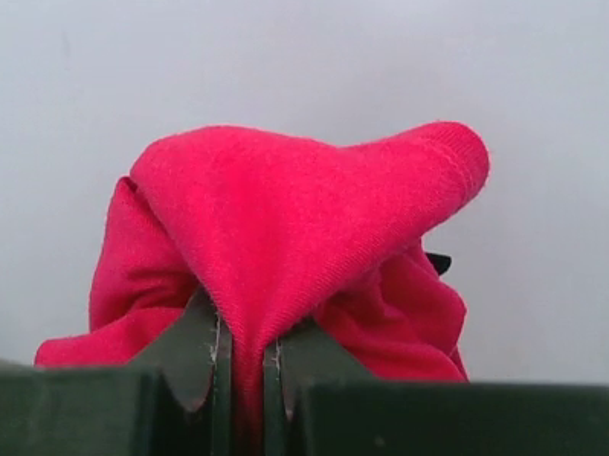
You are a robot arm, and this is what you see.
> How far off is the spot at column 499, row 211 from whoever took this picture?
428mm
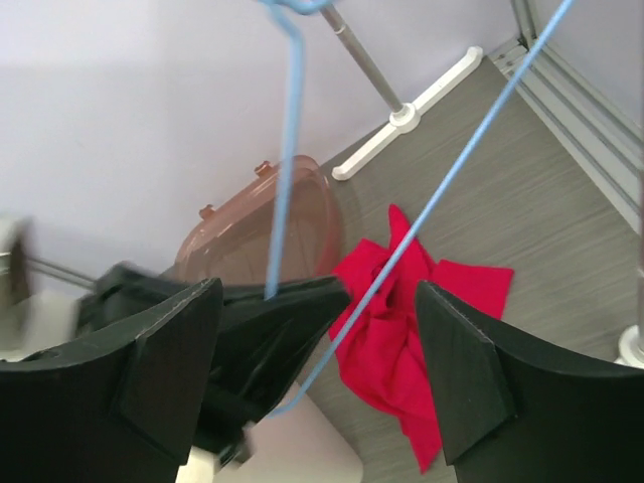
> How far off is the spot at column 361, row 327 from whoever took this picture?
592mm
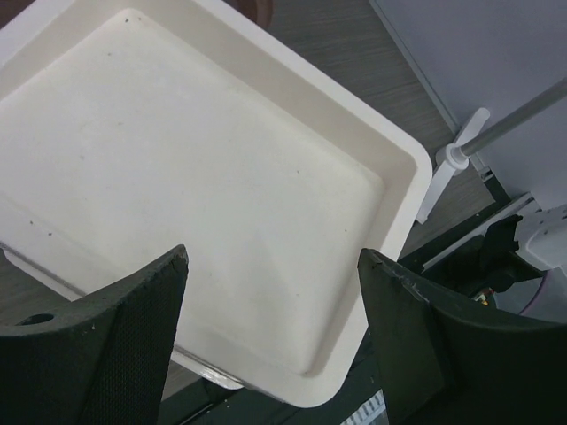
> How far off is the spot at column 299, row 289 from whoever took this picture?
227mm
